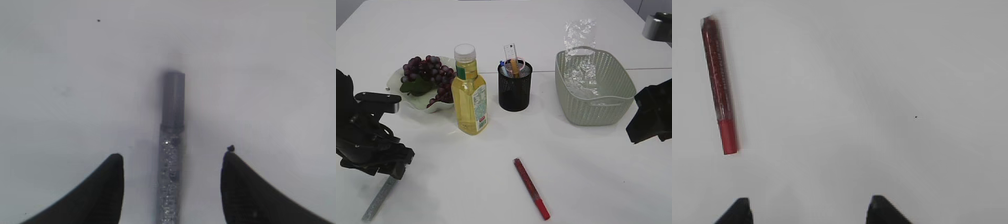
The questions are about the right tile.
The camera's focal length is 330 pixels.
Q1. What's the physical length of the red glue pen seen at x=720, y=84? Report lengths in mm.
A1. 129mm

Q2. Width across the red glue pen seen at x=720, y=84, please. Report lengths in mm.
A2. 15mm

